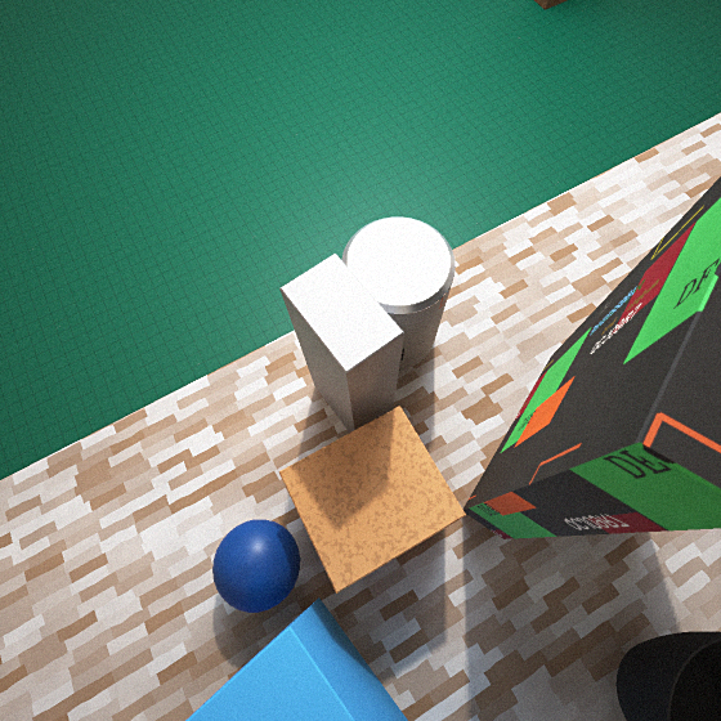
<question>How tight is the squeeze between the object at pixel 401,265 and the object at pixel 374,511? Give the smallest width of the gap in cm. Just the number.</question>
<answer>5.2</answer>
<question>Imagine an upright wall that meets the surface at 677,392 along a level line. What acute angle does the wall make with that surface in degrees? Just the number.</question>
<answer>90</answer>
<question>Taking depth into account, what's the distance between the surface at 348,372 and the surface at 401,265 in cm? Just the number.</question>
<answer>10.5</answer>
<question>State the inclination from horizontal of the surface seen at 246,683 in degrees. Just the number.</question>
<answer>0</answer>
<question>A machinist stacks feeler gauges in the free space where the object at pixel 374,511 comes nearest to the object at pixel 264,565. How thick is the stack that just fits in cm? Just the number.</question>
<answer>1.5</answer>
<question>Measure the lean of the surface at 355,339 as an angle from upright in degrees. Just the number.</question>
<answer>90</answer>
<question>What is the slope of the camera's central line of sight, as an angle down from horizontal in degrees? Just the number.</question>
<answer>68</answer>
